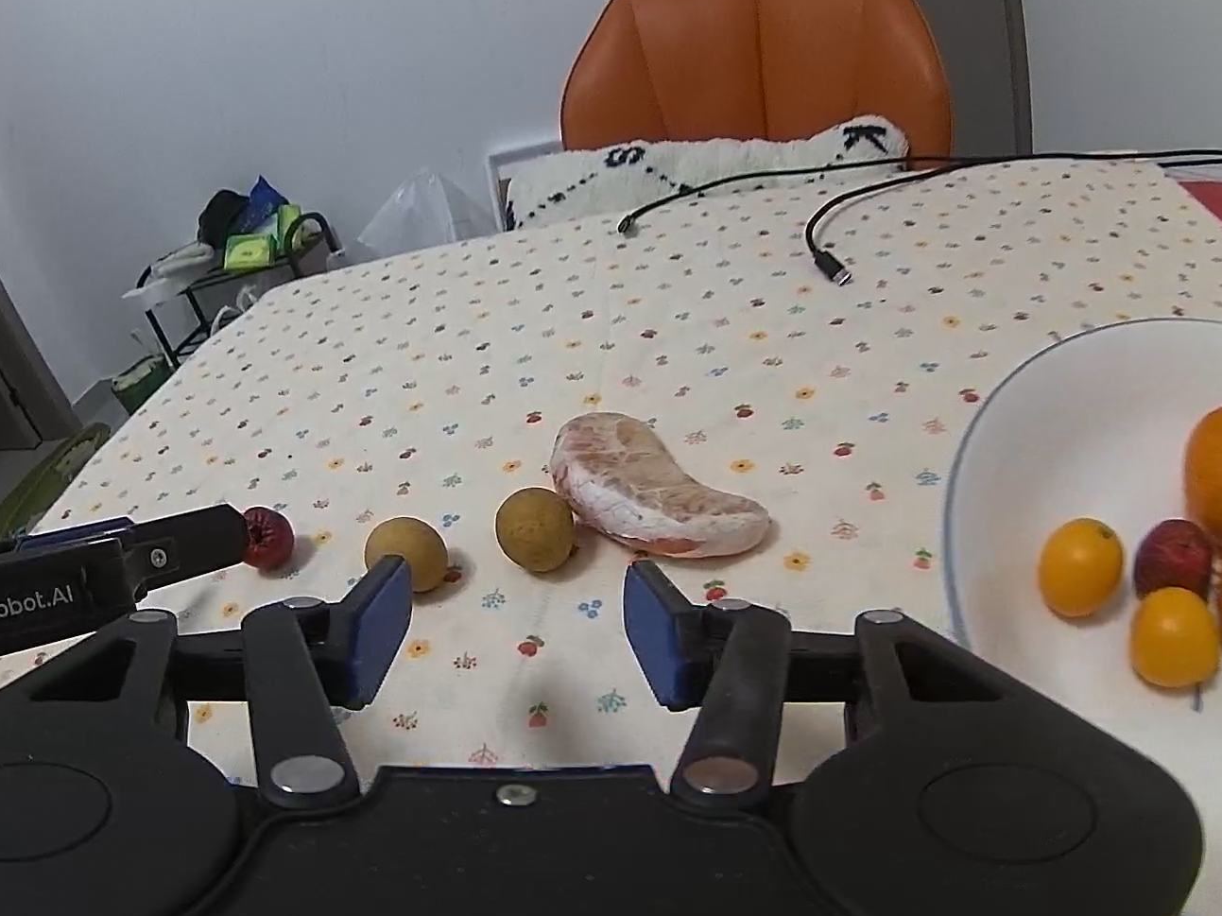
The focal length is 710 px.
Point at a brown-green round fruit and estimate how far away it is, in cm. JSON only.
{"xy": [535, 523], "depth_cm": 21.5}
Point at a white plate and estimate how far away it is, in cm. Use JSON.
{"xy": [1087, 429], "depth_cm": 16.3}
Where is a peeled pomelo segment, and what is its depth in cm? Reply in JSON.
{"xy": [614, 472], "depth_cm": 22.3}
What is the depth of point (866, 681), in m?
0.07
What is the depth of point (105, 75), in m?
1.73
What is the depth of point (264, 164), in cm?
183.1
